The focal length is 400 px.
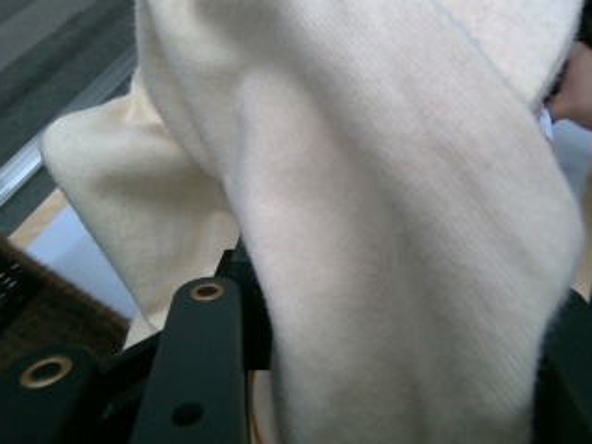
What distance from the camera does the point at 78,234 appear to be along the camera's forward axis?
0.43 meters

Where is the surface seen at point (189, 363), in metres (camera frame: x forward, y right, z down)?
(0.057, -0.015, 0.020)

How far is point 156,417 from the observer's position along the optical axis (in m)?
0.05

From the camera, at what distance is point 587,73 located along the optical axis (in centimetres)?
35.2

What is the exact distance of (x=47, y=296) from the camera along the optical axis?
1.324 ft

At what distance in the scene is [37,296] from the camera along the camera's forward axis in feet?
1.32

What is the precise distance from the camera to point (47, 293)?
0.41 m

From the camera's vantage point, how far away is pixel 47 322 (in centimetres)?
39.5

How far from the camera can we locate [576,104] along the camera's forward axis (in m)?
0.35

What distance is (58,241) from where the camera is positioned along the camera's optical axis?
1.412 ft
